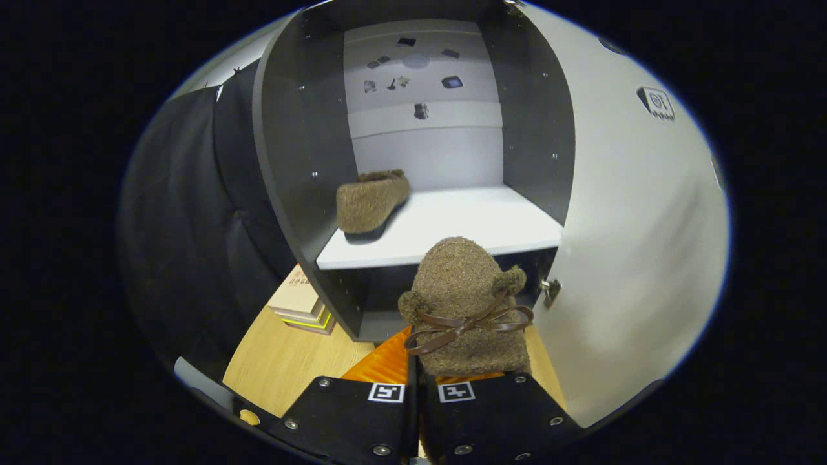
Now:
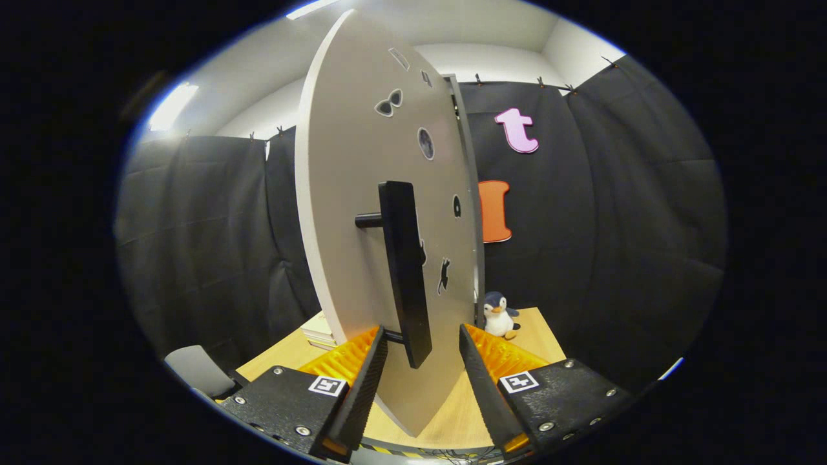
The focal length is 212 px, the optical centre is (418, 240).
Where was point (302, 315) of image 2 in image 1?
[275, 278]
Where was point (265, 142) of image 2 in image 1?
[221, 85]
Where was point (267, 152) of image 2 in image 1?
[219, 93]
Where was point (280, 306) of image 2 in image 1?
[245, 274]
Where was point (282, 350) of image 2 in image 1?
[258, 337]
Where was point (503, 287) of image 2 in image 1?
hidden
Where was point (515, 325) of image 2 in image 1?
hidden
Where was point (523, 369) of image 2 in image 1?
on the gripper
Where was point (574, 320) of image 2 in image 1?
hidden
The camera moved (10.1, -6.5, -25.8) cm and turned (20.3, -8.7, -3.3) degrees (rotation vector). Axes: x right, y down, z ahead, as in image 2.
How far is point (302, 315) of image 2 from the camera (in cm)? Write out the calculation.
Match in image 1: (275, 278)
Lens distortion: too large to triangulate
Depth by eye: about 119.2 cm
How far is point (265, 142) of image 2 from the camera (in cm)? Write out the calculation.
Match in image 1: (221, 85)
Lens distortion: too large to triangulate
Depth by eye: about 115.6 cm
